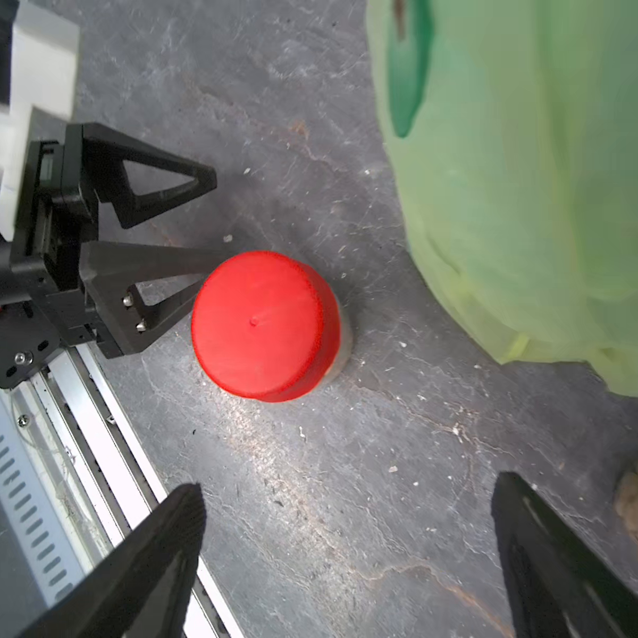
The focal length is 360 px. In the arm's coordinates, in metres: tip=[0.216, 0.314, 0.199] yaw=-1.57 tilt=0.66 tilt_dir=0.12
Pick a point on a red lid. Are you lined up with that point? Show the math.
Red lid: pixel (261, 323)
Where the gripper would land if lowered vertically: (365, 426)
Gap right in the picture ≈ -0.043 m
Gap up in the picture ≈ 0.056 m
Picture right, in the arm's axes = (cos(yaw), sin(yaw)) = (cos(-1.57), sin(-1.57)) = (0.001, -1.000)
Picture up, in the arm's axes = (-sin(yaw), cos(yaw)) = (1.000, 0.001)
Move = gap right × picture right + gap up × picture up = -0.043 × (0.001, -1.000) + 0.056 × (1.000, 0.001) = (0.056, 0.043) m
Target = tip + move = (0.216, 0.314) + (0.056, 0.043) = (0.272, 0.357) m
Length of the move = √(0.056² + 0.043²) = 0.071 m
Lined up (within 0.02 m)? 0.071 ≥ 0.02, so no
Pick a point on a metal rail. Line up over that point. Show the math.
Metal rail: pixel (102, 431)
Where the gripper would land if lowered vertically: (365, 426)
Gap right in the picture ≈ -0.223 m
Gap up in the picture ≈ -0.008 m
Picture right, in the arm's axes = (cos(yaw), sin(yaw)) = (cos(-1.57), sin(-1.57)) = (0.001, -1.000)
Picture up, in the arm's axes = (-sin(yaw), cos(yaw)) = (1.000, 0.001)
Move = gap right × picture right + gap up × picture up = -0.223 × (0.001, -1.000) + (-0.008) × (1.000, 0.001) = (-0.008, 0.223) m
Target = tip + move = (0.216, 0.314) + (-0.008, 0.223) = (0.208, 0.537) m
Length of the move = √((-0.008)² + 0.223²) = 0.223 m
Lined up before moving (within 0.02 m)? 0.223 ≥ 0.02, so no
